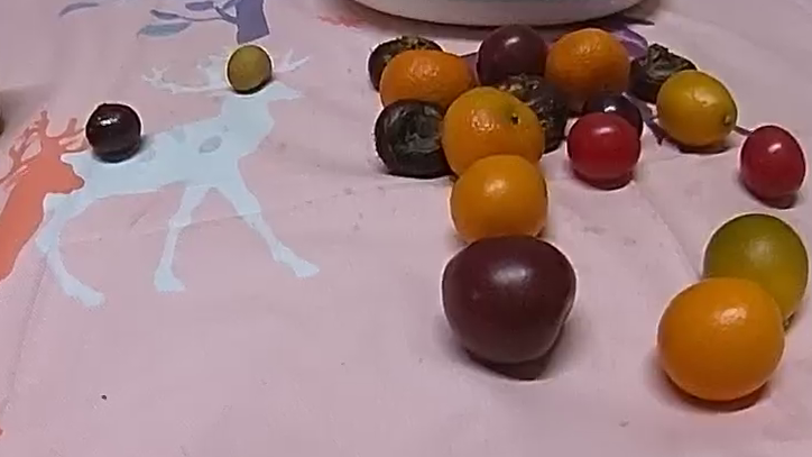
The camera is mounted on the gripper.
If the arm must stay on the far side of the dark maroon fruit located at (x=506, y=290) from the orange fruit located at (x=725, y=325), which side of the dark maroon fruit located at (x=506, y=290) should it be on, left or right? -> Left.
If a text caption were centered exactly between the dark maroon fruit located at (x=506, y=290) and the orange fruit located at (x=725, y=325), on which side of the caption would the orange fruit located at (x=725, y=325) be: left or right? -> Right.
